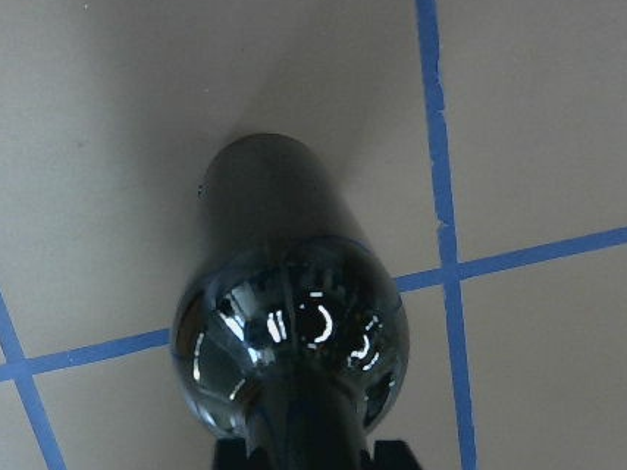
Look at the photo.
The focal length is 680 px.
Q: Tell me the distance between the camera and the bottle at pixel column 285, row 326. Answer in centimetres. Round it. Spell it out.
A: eighteen centimetres
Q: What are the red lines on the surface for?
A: The lines are blue; their purpose isn't shown.
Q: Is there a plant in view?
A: No, there is no plant in view.
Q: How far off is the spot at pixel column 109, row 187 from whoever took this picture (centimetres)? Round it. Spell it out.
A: thirty-three centimetres
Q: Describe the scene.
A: A dark, glossy object that looks like a bottle is seen from its neck end, with bright reflections on its rounded shoulder. Behind it is a plain greyish surface crossed by coloured lines. Dark shapes, probably gripper parts, show at the bottom edge.
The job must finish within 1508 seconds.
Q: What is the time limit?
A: The time limit is 1508 seconds.
